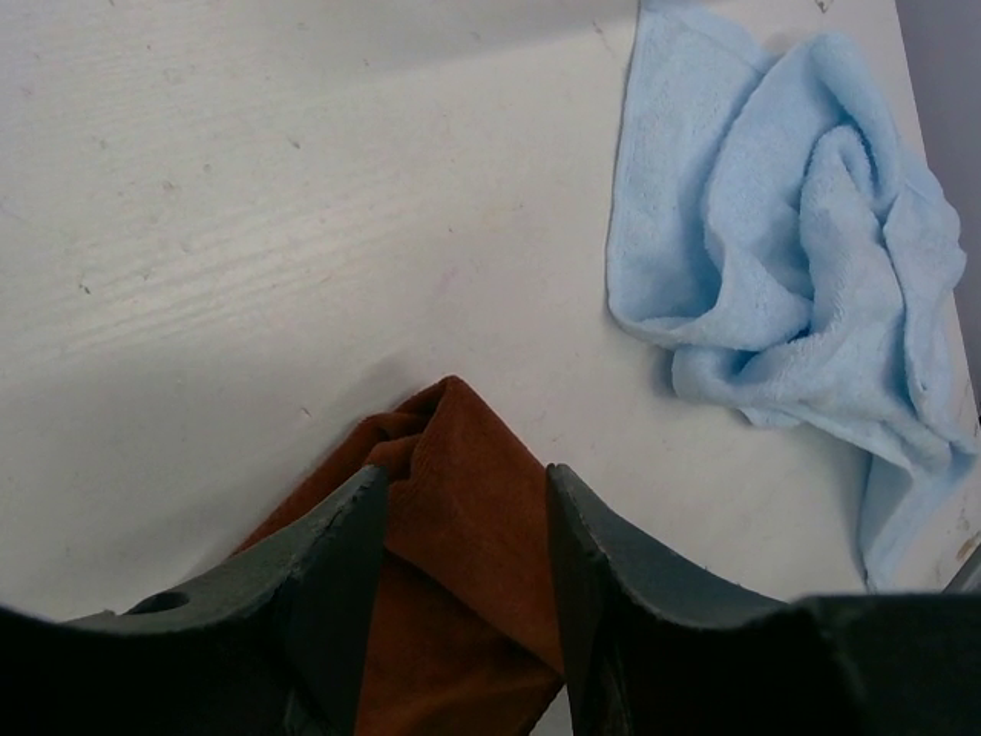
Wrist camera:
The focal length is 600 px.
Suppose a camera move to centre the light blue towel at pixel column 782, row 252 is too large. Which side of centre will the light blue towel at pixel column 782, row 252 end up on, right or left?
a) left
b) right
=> a
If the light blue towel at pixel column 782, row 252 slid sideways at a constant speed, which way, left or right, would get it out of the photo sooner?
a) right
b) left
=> a
